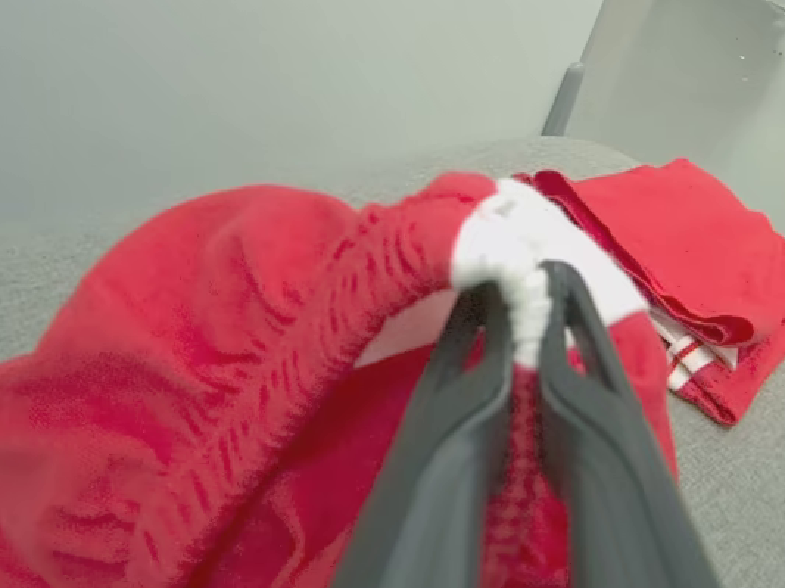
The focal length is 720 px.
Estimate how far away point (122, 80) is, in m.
0.621
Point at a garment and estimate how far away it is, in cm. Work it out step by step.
Position in the image: (732, 285)
Opposite edges: (591, 178), (779, 361)
Span in pixels = sqrt((779 - 591)**2 + (361 - 178)**2) = 262 px
Real span ~ 15.0 cm
Distance = focal length * real span / span in pixels = 720 * 15.0 / 262 = 41.2 cm
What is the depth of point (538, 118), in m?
1.105
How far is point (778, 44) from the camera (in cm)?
274.0
